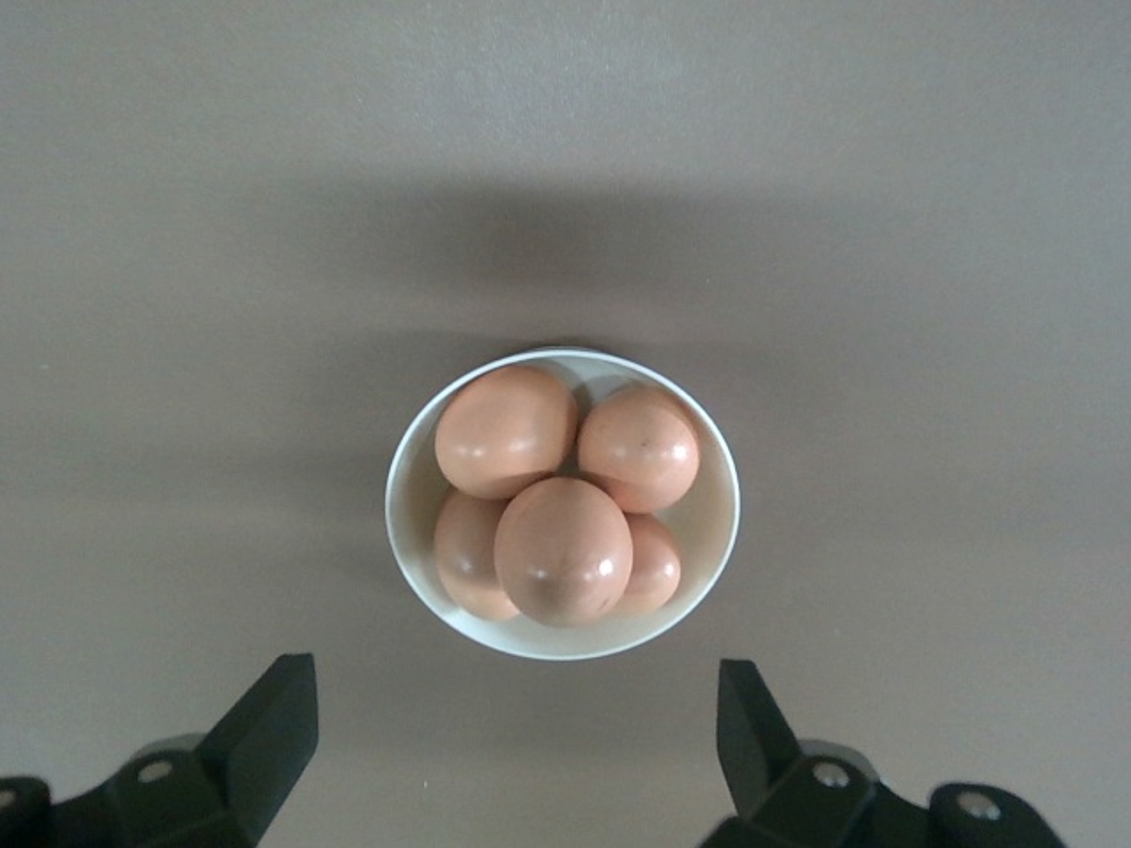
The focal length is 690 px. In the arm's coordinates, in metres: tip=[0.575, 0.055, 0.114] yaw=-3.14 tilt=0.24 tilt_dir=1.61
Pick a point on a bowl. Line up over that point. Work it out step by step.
Bowl: pixel (578, 370)
Spot straight below the gripper: (531, 568)
Gap right in the picture ≈ 0.016 m
Gap up in the picture ≈ 0.048 m
Picture right, in the arm's axes = (cos(yaw), sin(yaw)) = (cos(-3.14), sin(-3.14)) = (-1.000, -0.002)
Picture up, in the arm's axes = (-sin(yaw), cos(yaw)) = (0.002, -1.000)
Move = gap right * picture right + gap up * picture up = 0.016 * (-1.000, -0.002) + 0.048 * (0.002, -1.000) = (-0.016, -0.048) m
Goal = tip + move = (0.575, 0.055) + (-0.016, -0.048) = (0.559, 0.007) m
Length of the move = sqrt((-0.016)^2 + (-0.048)^2) = 0.051 m
Already lined up (within 0.02 m)? 0.051 >= 0.02, so no
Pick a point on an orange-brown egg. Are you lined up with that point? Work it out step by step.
Orange-brown egg: pixel (638, 446)
Spot straight below the gripper: (531, 568)
Gap right in the picture ≈ 0.034 m
Gap up in the picture ≈ 0.030 m
Picture right, in the arm's axes = (cos(yaw), sin(yaw)) = (cos(-3.14), sin(-3.14)) = (-1.000, -0.002)
Picture up, in the arm's axes = (-sin(yaw), cos(yaw)) = (0.002, -1.000)
Move = gap right * picture right + gap up * picture up = 0.034 * (-1.000, -0.002) + 0.030 * (0.002, -1.000) = (-0.034, -0.030) m
Goal = tip + move = (0.575, 0.055) + (-0.034, -0.030) = (0.541, 0.025) m
Length of the move = sqrt((-0.034)^2 + (-0.030)^2) = 0.045 m
Lined up (within 0.02 m)? 0.045 >= 0.02, so no
